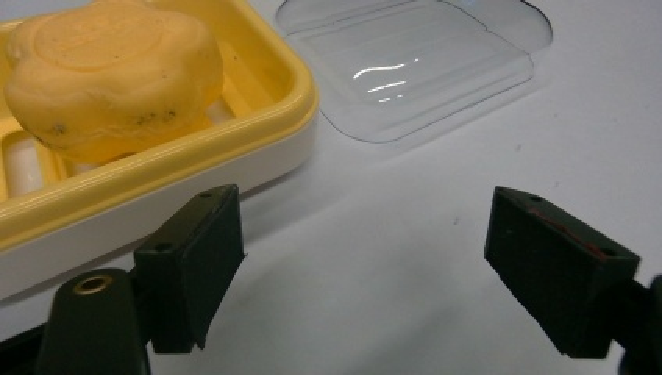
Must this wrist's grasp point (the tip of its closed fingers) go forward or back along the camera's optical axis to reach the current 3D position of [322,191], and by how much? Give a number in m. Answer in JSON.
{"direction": "forward", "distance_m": 0.018}

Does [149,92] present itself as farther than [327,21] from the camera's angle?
No

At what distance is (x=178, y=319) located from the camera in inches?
2.53

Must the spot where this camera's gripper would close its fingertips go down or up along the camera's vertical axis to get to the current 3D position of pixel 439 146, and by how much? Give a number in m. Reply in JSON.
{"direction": "up", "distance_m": 0.026}

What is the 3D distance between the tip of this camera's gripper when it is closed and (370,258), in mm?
18

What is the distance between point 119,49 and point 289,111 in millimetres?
54

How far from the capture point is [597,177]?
0.475ft

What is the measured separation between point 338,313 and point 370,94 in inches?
4.14

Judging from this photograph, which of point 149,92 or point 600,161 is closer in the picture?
point 149,92

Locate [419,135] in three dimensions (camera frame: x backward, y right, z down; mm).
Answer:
(-152, 39, -24)

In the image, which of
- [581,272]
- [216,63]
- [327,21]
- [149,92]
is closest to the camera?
[581,272]

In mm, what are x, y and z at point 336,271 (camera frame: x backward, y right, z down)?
(-113, 2, 28)

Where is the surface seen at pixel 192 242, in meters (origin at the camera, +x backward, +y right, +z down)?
(-0.067, -0.027, 0.011)

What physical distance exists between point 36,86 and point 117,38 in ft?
0.086

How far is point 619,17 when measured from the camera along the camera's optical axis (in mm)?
229

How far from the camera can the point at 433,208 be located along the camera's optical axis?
0.427ft

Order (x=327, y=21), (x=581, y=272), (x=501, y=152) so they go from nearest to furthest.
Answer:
(x=581, y=272) → (x=501, y=152) → (x=327, y=21)

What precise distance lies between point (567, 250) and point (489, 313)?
5.0cm

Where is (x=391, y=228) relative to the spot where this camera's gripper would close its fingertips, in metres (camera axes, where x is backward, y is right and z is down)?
(-0.010, 0.012, 0.008)

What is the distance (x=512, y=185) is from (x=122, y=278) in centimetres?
13.9

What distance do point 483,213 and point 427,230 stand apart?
25 mm

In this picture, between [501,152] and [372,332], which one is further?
[501,152]

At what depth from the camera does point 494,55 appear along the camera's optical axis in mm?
193

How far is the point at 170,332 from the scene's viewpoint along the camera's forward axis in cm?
6.5

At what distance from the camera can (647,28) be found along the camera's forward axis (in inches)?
8.76

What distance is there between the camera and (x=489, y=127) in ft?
0.520

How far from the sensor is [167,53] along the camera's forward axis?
0.104 meters
